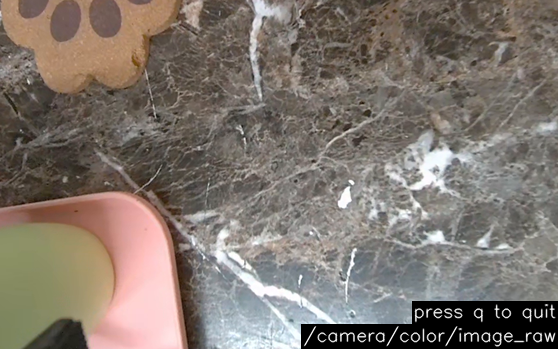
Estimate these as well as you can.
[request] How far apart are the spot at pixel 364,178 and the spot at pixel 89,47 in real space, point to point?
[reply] 17.3 centimetres.
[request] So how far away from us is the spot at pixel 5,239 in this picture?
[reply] 18.8 centimetres.
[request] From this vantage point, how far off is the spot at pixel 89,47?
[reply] 22.4 centimetres.
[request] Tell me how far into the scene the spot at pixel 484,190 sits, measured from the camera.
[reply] 20.0 centimetres.
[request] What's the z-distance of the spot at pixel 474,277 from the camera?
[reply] 20.7 centimetres.
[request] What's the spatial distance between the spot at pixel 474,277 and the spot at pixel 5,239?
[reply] 22.6 centimetres.
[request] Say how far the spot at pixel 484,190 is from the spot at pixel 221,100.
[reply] 14.4 centimetres.
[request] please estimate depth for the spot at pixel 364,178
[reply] 21.1 centimetres.
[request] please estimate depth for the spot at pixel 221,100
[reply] 22.0 centimetres.
